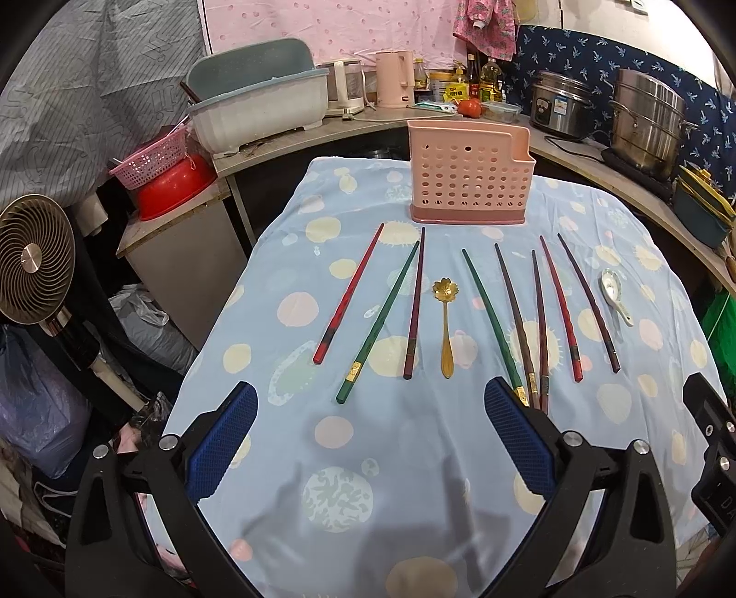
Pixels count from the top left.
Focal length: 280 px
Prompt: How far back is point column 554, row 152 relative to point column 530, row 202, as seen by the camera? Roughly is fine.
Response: Something like 196 millimeters.

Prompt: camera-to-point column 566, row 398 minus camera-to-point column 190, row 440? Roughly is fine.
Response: Around 137 millimeters, I think.

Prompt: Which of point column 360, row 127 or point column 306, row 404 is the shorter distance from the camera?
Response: Looks like point column 306, row 404.

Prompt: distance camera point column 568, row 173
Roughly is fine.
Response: About 604 millimeters from the camera.

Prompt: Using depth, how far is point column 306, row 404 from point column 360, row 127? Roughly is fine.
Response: Straight line: 732 millimeters.

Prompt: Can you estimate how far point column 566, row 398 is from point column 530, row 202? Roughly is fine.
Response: That's roughly 371 millimeters.

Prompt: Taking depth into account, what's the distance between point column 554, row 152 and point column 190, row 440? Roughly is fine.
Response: Around 964 millimeters, point to point.

